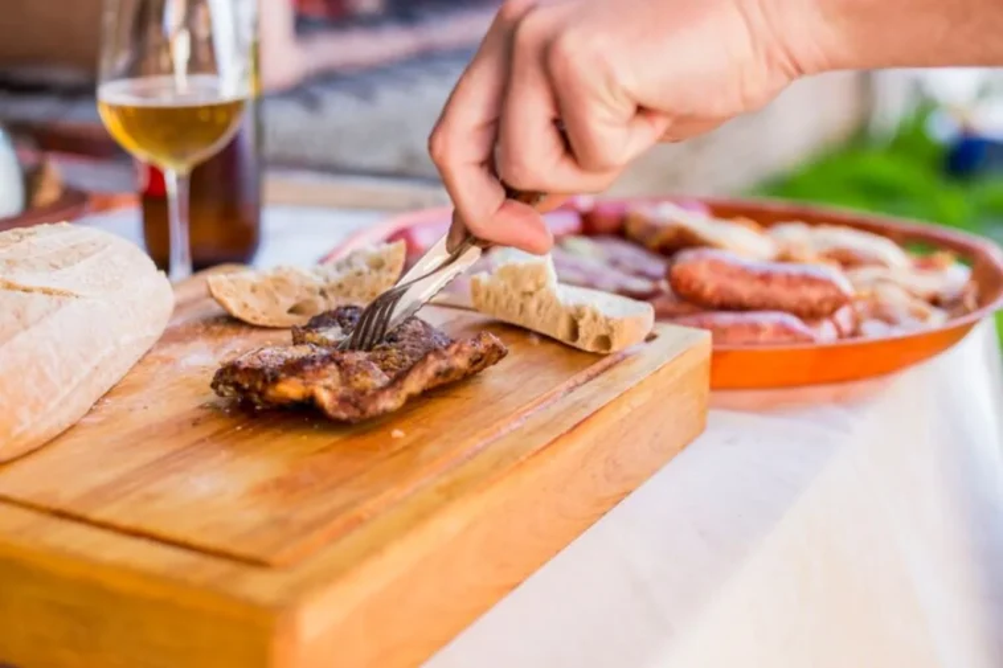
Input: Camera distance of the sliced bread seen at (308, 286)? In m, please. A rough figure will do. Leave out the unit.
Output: 1.05
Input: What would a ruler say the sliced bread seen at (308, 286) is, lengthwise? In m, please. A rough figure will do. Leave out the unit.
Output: 0.10
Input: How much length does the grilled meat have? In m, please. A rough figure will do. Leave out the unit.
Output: 0.14
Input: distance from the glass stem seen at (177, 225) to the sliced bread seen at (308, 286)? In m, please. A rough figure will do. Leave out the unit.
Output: 0.19
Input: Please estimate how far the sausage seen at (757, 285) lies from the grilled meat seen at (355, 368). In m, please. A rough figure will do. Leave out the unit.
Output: 0.31
